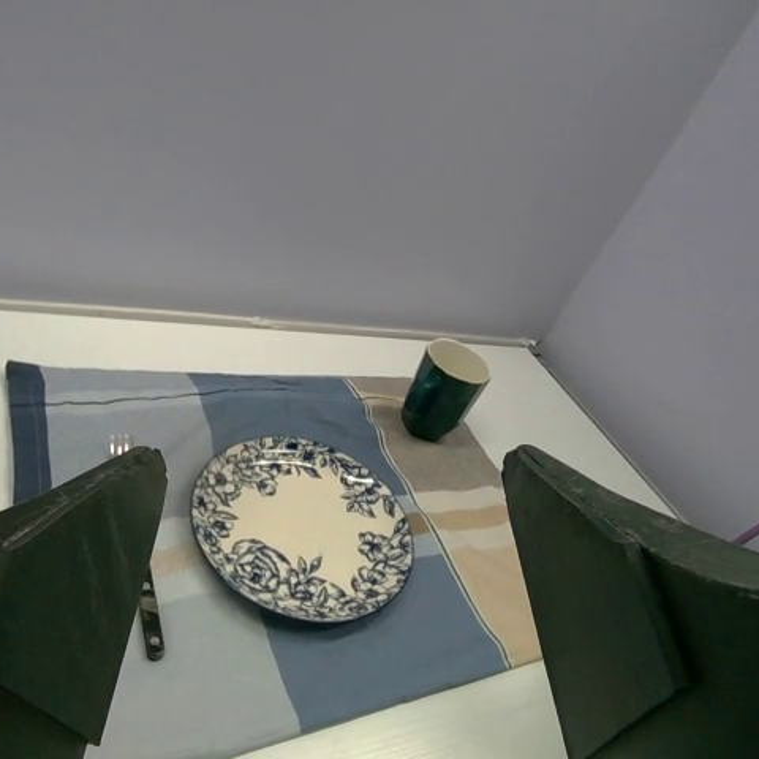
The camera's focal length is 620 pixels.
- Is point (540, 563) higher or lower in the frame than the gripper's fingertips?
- Lower
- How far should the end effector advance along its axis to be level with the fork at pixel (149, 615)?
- About 0.079 metres
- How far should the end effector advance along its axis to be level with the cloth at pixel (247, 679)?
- About 0.040 metres
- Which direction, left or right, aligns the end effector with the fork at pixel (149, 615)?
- Left
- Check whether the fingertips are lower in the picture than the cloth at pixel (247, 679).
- No
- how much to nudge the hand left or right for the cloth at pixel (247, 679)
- Left: 0.077 metres
